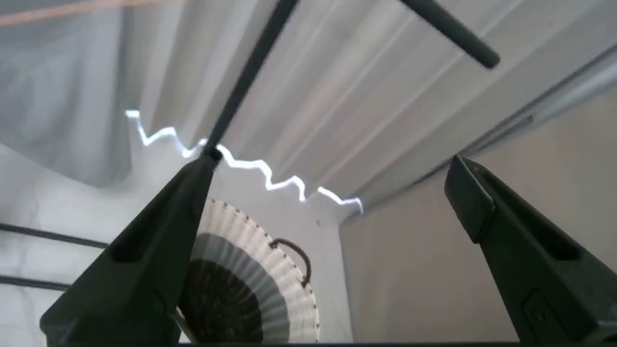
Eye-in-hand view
The image puts point 284,169 at a depth of 1511 mm.
Of the two, point 292,76 and point 28,150, the one nearest the camera is point 28,150.
The distance from the camera to point 327,60 is 1053 mm.
